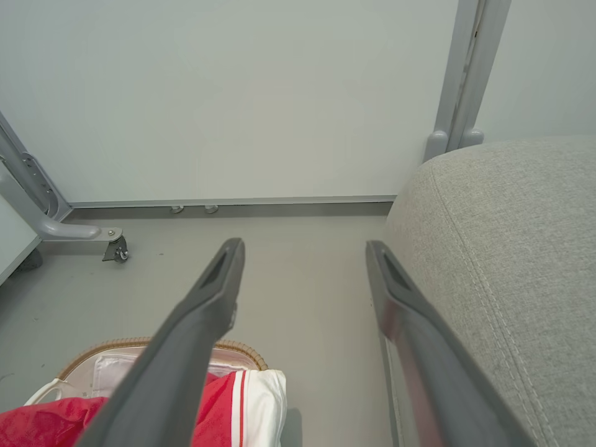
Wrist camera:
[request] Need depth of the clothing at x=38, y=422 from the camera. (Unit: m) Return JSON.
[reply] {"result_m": 0.317}
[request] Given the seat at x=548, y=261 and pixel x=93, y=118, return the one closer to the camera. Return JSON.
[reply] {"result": "seat at x=548, y=261"}
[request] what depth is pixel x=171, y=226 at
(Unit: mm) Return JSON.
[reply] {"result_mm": 903}
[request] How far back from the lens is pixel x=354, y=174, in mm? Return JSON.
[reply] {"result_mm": 737}
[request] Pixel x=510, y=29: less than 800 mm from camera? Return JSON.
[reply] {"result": true}
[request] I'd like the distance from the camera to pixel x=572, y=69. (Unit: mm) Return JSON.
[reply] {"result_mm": 539}
